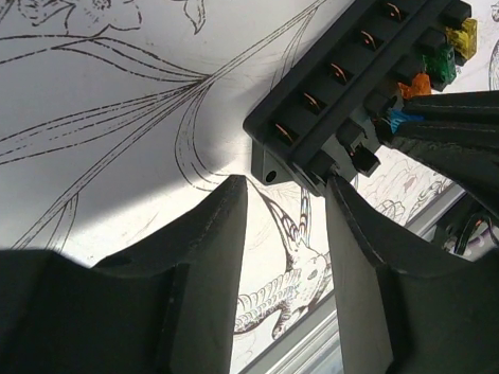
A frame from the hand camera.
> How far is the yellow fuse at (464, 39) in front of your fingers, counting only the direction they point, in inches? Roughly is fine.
approx. 2 inches
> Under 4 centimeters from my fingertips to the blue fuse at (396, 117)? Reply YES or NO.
NO
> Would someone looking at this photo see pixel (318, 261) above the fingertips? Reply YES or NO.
NO
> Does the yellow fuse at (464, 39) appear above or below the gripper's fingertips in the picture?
above
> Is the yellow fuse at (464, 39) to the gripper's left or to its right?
right
